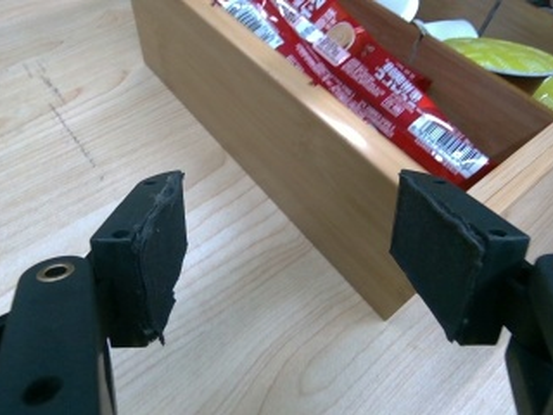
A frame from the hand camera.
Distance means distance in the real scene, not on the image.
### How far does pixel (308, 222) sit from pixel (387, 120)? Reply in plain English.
My estimate is 0.059 m.

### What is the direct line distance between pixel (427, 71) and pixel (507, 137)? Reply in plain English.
Around 0.046 m.

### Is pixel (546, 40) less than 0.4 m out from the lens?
Yes.

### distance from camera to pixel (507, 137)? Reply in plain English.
Somewhere near 0.166 m.

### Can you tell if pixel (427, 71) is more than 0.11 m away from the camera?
Yes.

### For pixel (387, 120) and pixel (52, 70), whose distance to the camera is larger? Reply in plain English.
That would be pixel (52, 70).

